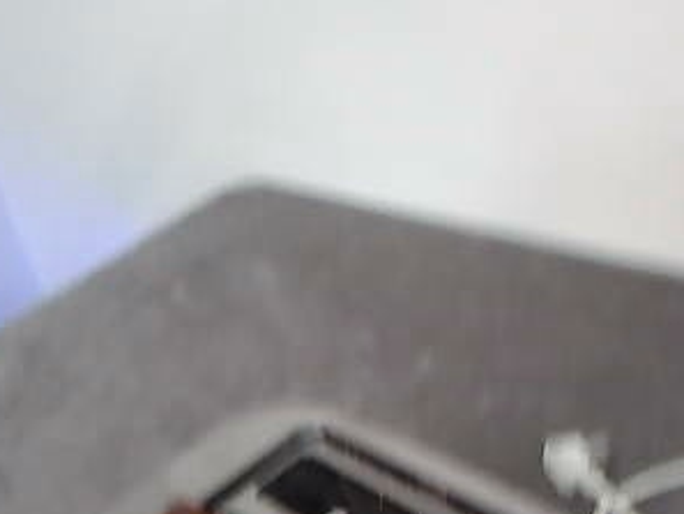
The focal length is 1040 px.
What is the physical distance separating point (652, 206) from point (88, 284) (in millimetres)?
560

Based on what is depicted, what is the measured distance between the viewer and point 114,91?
1332 millimetres

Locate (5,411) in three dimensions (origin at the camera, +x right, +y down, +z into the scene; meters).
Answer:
(-0.297, 0.136, 0.903)

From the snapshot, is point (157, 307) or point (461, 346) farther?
point (157, 307)

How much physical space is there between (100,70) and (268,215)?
35.9 centimetres

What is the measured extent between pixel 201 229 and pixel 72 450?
35.9 cm

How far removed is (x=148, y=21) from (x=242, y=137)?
0.559 ft

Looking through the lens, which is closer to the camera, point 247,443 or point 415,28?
point 247,443

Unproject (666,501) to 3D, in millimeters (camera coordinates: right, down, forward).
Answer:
(209, 157, 663)

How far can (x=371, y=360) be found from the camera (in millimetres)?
856

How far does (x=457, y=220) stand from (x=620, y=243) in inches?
6.95

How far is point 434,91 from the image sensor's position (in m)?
0.975

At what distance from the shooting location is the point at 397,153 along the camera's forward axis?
1046 millimetres

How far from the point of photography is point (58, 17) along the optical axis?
1.338 meters

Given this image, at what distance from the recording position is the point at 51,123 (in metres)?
1.482

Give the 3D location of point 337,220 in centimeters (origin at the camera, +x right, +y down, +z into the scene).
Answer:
(-0.5, -3.8, 108.5)

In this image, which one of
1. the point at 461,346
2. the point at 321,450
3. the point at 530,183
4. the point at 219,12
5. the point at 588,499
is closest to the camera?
the point at 321,450

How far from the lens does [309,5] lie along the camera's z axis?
1030 mm

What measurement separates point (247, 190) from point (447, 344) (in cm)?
41.5

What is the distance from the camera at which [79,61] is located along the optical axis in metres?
1.354

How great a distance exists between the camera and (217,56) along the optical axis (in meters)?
1.161

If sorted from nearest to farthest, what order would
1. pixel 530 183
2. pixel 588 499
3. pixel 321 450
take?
pixel 321 450 → pixel 588 499 → pixel 530 183

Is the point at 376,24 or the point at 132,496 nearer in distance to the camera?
the point at 132,496
